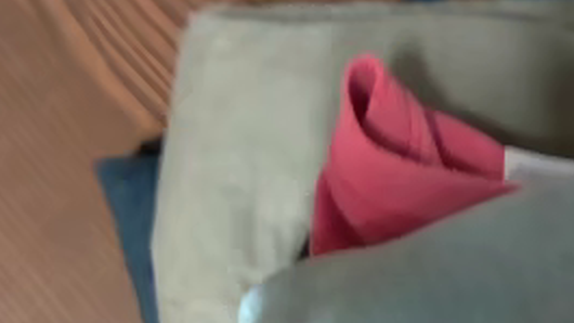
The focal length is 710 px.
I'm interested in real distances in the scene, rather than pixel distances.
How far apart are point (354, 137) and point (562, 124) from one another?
0.373 ft

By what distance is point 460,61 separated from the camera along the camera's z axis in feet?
0.880

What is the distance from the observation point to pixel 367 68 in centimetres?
19.8

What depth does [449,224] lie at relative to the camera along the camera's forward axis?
7.00 inches

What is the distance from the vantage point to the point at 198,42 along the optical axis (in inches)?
10.69

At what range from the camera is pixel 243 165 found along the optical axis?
0.804ft

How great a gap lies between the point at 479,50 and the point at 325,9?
65 millimetres

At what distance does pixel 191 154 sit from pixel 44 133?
0.095m

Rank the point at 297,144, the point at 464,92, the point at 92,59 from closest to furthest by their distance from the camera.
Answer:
the point at 297,144 < the point at 464,92 < the point at 92,59

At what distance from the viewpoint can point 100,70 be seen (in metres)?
0.323

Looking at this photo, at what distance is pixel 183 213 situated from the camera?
0.248 metres

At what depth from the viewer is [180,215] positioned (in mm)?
249

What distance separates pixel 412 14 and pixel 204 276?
130 mm

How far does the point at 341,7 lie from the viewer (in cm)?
29.4

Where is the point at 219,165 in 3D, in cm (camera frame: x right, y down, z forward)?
(-2.3, 0.2, 24.8)

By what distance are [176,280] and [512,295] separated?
121 mm

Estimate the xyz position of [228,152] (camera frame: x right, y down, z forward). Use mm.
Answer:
(-20, -3, 249)

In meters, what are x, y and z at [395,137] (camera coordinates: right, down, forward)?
(0.030, -0.006, 0.194)

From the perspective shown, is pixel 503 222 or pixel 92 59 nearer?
pixel 503 222

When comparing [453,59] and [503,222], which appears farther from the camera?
[453,59]

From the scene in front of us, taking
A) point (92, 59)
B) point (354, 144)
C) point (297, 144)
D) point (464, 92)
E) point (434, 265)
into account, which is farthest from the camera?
point (92, 59)

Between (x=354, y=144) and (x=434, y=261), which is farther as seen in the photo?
(x=354, y=144)

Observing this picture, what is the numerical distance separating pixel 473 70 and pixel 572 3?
60mm
